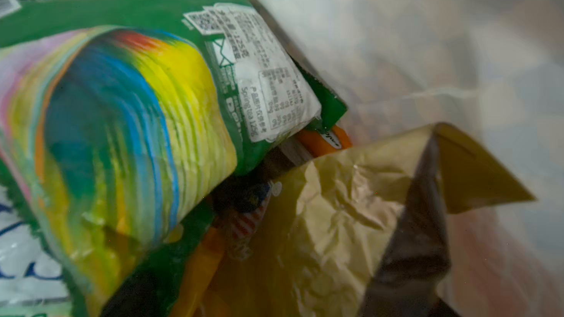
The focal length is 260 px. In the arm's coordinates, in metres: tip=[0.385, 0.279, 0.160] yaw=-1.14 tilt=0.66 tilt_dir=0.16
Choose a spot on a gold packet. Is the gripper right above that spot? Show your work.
Gold packet: at (329, 234)
Going straight down, the gripper lands at: (271, 283)
Offset right in the image: about 0.011 m
Offset up in the image: about 0.020 m
Image right, in the arm's axes = (cos(yaw), sin(yaw)) = (cos(-1.14), sin(-1.14)) = (0.418, -0.909)
Image up, in the arm's axes = (-sin(yaw), cos(yaw)) = (0.909, 0.418)
Move = offset right * image right + offset up * image up = 0.011 * (0.418, -0.909) + 0.020 * (0.909, 0.418) = (0.023, -0.002) m
Target = tip + move = (0.385, 0.279) + (0.023, -0.002) = (0.408, 0.277) m
Length of the move = sqrt(0.023^2 + (-0.002)^2) = 0.023 m
Lined up (within 0.02 m)? 0.023 >= 0.02, so no
